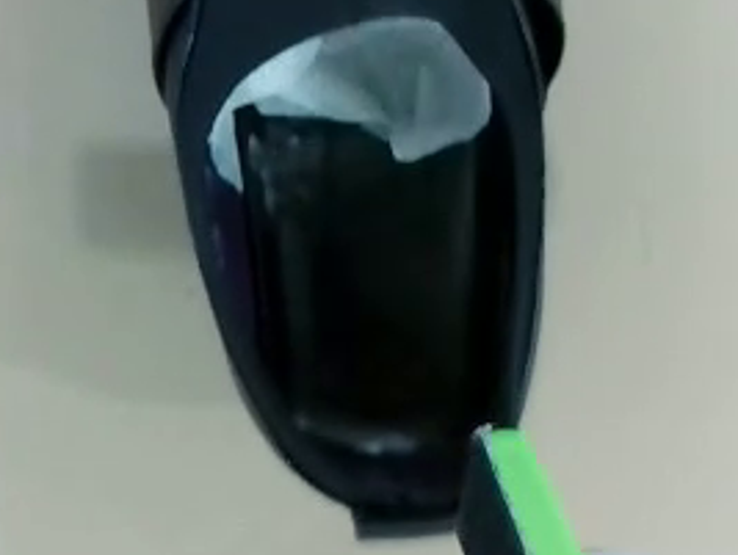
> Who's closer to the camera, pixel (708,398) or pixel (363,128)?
pixel (363,128)
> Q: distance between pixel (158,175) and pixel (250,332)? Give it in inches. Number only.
3.0
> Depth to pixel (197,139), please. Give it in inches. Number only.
7.2
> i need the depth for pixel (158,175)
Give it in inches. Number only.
10.6
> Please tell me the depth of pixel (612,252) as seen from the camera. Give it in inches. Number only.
11.4
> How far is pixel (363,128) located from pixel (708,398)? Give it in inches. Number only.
6.0
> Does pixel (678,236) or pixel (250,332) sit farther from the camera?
pixel (678,236)
